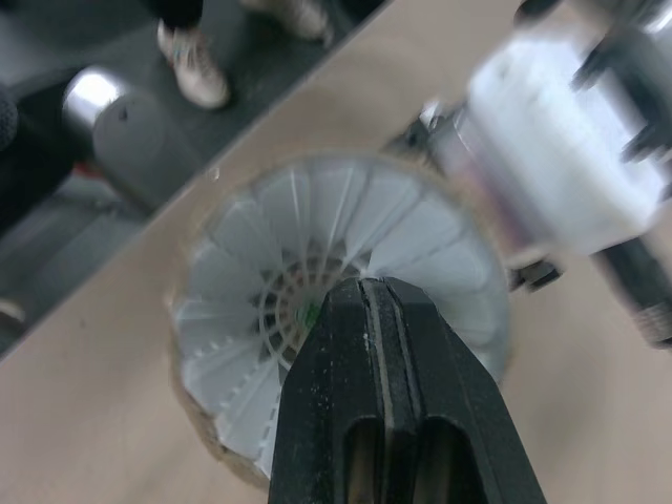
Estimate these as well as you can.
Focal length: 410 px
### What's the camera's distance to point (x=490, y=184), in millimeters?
Approximately 93 mm.

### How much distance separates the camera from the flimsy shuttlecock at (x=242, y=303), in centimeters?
The flimsy shuttlecock at (x=242, y=303) sits about 10.0 cm away.

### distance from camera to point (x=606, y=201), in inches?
Depth: 3.1 in.

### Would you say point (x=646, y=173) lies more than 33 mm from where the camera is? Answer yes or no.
Yes

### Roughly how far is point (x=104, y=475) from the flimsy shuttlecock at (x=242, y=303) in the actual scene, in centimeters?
Somewhere around 13.1 cm.

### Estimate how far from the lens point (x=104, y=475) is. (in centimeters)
Depth: 17.1 cm.

